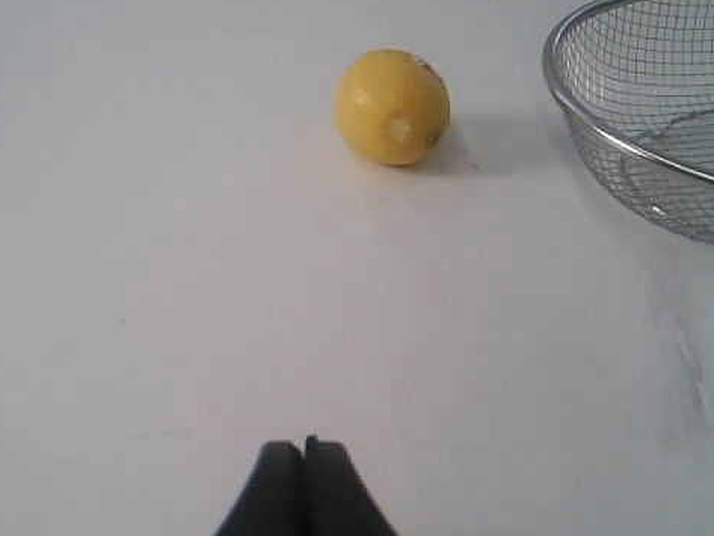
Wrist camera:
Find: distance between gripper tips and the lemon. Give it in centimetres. About 27.7 centimetres.
